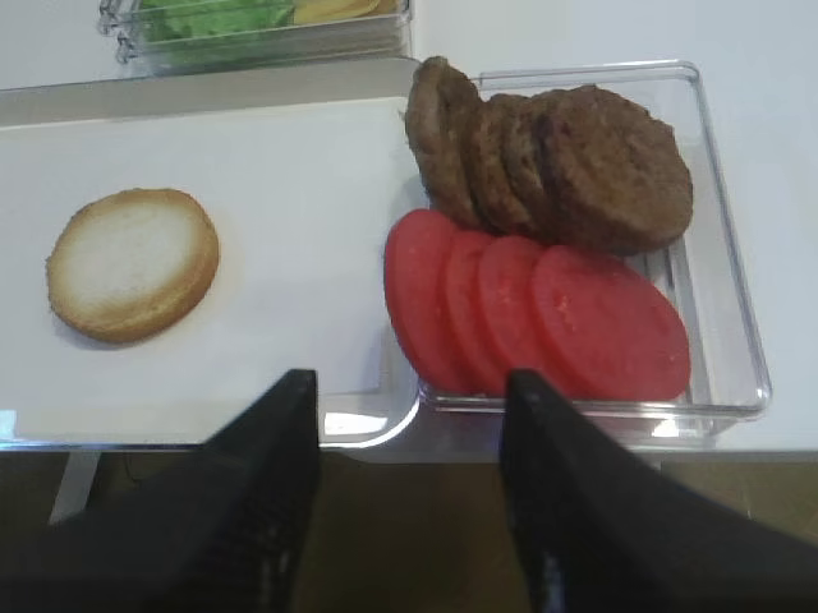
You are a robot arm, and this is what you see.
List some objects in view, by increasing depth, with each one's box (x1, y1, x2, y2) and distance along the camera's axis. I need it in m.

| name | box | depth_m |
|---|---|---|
| red tomato slice | [383, 209, 475, 393] | 0.263 |
| red tomato slice | [442, 231, 505, 396] | 0.272 |
| red tomato slice | [532, 246, 690, 401] | 0.277 |
| red tomato slice | [477, 236, 582, 396] | 0.279 |
| brown burger patty | [502, 91, 564, 241] | 0.293 |
| brown burger patty | [461, 95, 539, 238] | 0.294 |
| brown burger patty | [534, 86, 693, 254] | 0.296 |
| brown burger patty | [405, 57, 484, 229] | 0.297 |
| clear plastic tray | [422, 61, 771, 437] | 0.315 |
| white cutting board | [0, 98, 418, 444] | 0.377 |
| clear plastic tray | [100, 0, 412, 74] | 0.398 |

